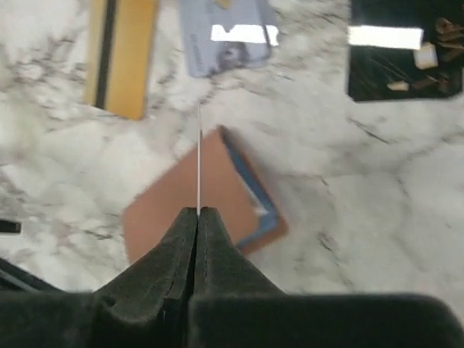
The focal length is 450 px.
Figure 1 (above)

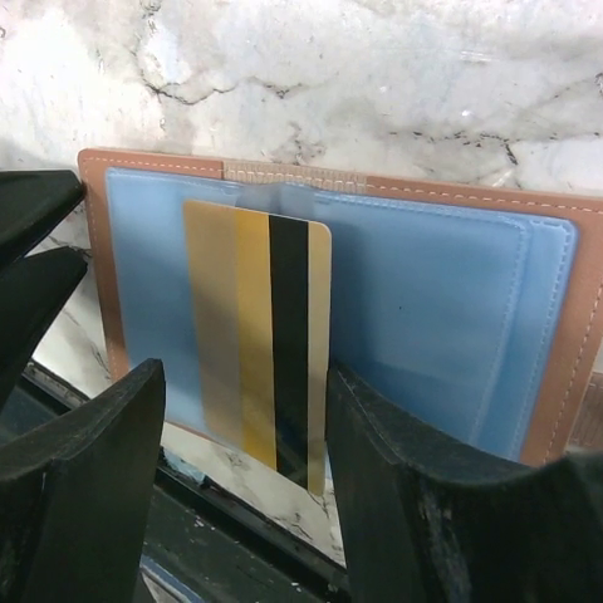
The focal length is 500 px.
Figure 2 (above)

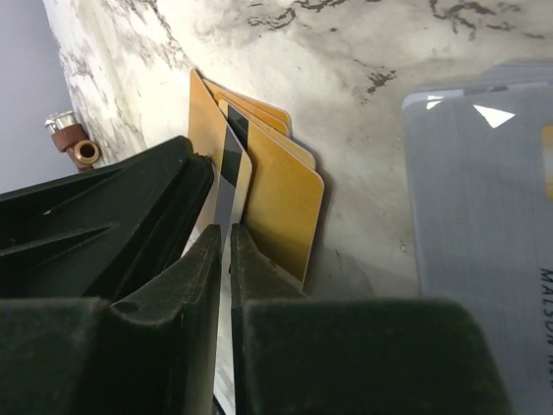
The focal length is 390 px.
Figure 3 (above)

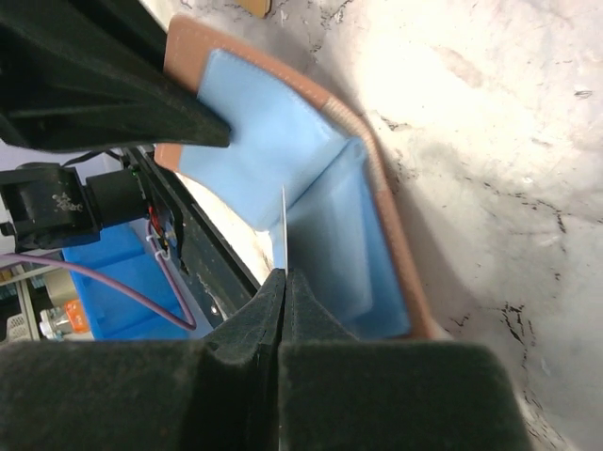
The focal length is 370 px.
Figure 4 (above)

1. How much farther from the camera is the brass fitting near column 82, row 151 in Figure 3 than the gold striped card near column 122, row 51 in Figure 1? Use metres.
0.084 m
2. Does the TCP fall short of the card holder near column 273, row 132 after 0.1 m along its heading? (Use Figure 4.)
no
